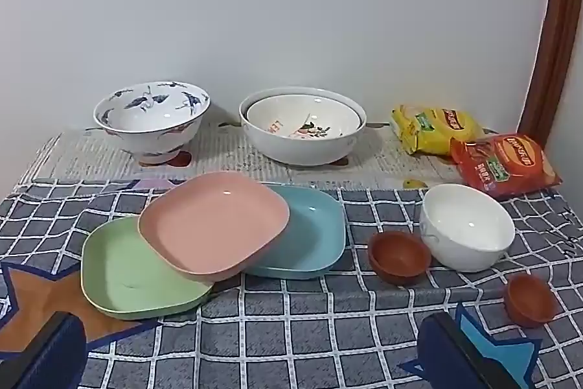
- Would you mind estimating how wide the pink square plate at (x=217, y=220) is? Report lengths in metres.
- 0.134 m
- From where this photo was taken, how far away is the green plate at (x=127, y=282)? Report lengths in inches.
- 16.0 in
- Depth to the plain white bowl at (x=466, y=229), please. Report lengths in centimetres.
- 44.9 cm
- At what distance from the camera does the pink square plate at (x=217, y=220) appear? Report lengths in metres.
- 0.440 m
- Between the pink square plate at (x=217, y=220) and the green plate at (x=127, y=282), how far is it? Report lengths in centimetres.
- 12.0 cm
